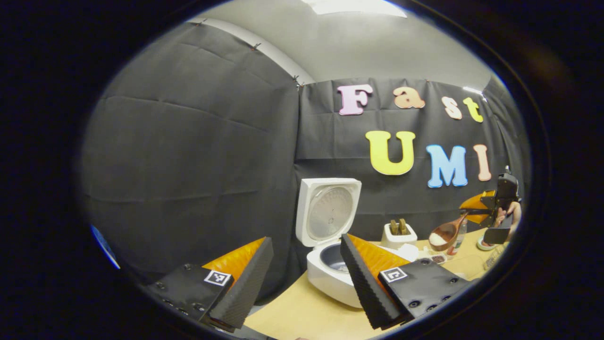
Query: Between the white chopstick holder near [398, 236] and the spot at [388, 94], which is further from where the shot was taken?
Result: the spot at [388, 94]
Query: Could you estimate how far the white rice cooker near [327, 274] is from the camera?
Result: 32.3 cm
Query: Check whether the distance from the camera to the spot at [319, 89] is below 250 cm.
Result: yep
Query: Let me know the depth of the spot at [213, 150].
Result: 60.0 cm
Query: Distance of the spot at [302, 257] from the lens?
Result: 101.2 cm
Query: What is the depth value of the spot at [338, 149]?
Result: 102.3 cm
